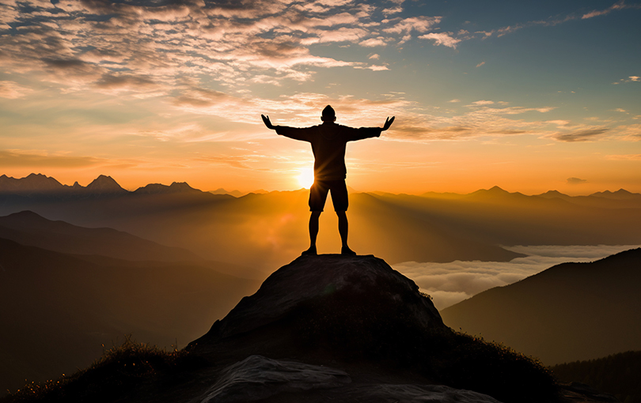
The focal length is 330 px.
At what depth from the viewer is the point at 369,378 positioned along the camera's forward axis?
6.61 meters

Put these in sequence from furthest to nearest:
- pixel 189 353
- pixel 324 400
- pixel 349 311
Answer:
pixel 349 311, pixel 189 353, pixel 324 400

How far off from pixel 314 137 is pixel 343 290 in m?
4.89

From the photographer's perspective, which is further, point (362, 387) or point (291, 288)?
point (291, 288)

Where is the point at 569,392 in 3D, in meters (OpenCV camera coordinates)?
(5.98, 4.59, 8.02)

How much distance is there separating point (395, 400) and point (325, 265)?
18.7 feet

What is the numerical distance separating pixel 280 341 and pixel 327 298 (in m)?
1.63

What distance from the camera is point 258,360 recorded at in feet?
18.6

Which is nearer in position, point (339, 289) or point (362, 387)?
point (362, 387)

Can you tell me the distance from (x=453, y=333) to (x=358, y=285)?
2894 millimetres

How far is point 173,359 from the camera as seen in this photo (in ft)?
22.2

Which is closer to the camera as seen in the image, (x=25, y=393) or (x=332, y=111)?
(x=25, y=393)

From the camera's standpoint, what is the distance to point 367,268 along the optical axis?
972 centimetres

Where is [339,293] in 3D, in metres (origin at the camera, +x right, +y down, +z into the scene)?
(0.53, 2.51, 9.08)

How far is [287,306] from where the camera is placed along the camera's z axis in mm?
9172

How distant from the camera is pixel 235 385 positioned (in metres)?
4.60

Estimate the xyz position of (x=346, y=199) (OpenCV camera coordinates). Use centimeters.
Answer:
(82, -6, 1059)

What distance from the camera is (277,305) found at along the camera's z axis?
947 centimetres

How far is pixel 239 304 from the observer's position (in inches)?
417

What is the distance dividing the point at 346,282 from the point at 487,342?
3955 mm

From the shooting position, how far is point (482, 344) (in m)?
8.09

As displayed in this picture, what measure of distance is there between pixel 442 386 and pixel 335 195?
604 cm

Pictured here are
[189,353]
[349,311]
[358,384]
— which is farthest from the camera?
[349,311]
